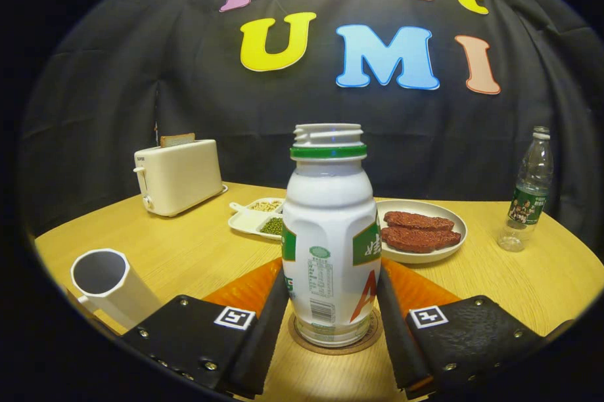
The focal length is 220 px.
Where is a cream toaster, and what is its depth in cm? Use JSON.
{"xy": [177, 176], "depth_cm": 42.0}
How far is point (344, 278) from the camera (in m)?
0.10
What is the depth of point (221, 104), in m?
0.78
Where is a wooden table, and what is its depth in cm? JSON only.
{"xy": [185, 246], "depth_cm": 30.3}
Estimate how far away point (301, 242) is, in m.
0.10
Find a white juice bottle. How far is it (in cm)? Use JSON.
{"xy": [330, 233], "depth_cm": 9.3}
